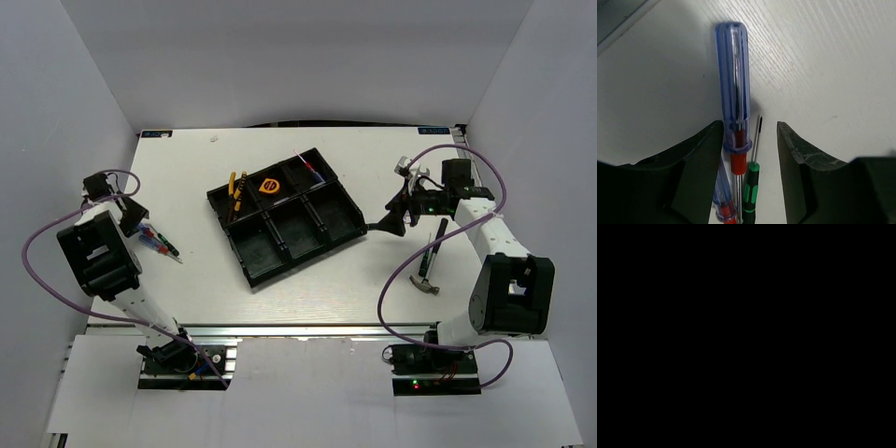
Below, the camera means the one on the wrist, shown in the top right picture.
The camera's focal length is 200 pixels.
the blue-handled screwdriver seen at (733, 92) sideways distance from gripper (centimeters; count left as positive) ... 1.1
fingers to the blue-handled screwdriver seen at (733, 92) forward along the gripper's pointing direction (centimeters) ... 1.4
